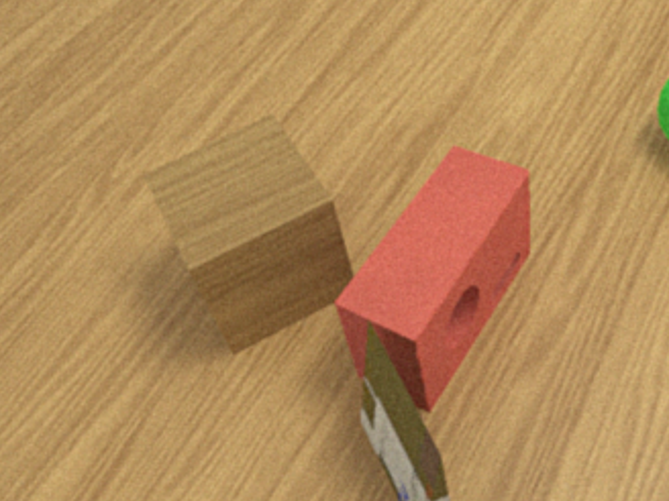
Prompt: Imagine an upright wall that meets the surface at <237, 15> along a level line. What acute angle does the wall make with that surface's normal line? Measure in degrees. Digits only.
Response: 0

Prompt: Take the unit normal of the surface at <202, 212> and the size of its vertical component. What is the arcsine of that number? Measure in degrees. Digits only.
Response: 90

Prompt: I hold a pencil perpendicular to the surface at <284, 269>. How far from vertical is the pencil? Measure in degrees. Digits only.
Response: 90

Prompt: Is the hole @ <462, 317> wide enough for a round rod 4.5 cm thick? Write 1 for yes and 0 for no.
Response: 0

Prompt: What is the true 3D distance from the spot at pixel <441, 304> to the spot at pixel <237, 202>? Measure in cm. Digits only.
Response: 9.0

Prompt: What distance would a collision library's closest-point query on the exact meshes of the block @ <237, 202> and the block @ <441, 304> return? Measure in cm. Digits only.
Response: 2.3

